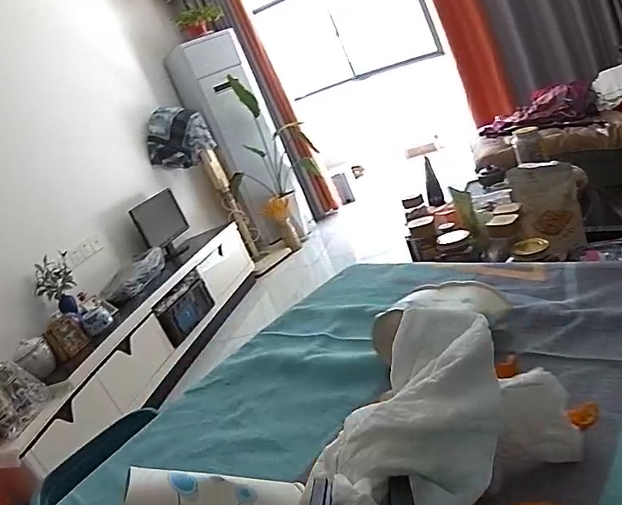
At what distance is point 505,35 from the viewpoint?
3000mm

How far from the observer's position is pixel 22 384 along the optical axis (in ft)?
5.581

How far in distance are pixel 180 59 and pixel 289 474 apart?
353.1 cm

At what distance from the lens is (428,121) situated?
4.199m

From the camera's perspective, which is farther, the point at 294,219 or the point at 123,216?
the point at 294,219

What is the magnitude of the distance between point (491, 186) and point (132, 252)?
198.0 cm

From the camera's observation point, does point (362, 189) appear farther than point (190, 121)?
Yes

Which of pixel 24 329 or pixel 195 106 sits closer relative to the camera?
pixel 24 329

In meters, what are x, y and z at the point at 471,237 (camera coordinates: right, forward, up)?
(0.354, 1.080, 0.041)

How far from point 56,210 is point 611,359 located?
99.75 inches

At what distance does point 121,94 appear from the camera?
9.734 feet

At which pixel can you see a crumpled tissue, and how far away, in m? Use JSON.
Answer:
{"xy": [426, 426], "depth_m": 0.107}

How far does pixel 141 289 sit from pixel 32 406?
88.0 cm

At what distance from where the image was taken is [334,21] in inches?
155.12

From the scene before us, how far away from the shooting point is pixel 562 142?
6.504 ft

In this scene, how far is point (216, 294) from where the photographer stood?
267.6 centimetres

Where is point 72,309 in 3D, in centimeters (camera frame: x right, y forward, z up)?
(-108.2, 208.0, -20.7)

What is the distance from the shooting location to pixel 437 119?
13.660 feet
